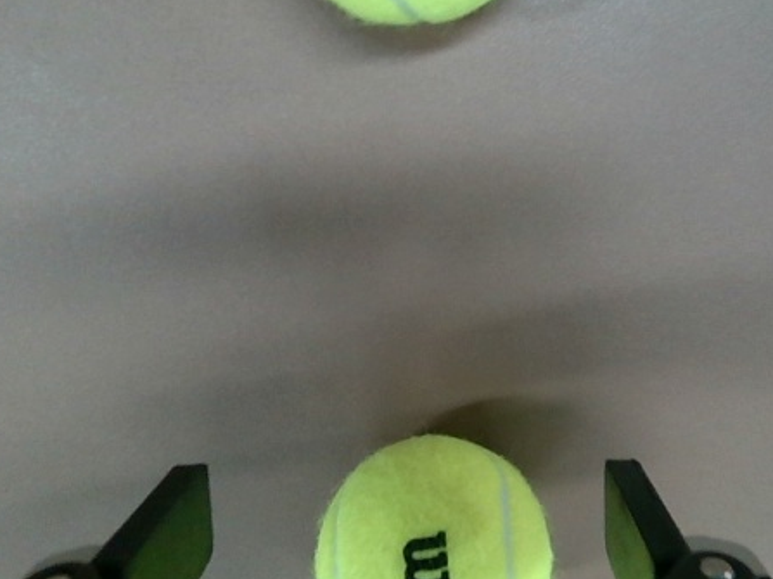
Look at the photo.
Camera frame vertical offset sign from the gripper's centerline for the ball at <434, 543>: down
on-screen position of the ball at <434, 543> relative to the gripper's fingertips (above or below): below
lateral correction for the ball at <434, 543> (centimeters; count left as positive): -0.6
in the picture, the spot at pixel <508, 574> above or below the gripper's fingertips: below
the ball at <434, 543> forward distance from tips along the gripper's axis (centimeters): 1.2
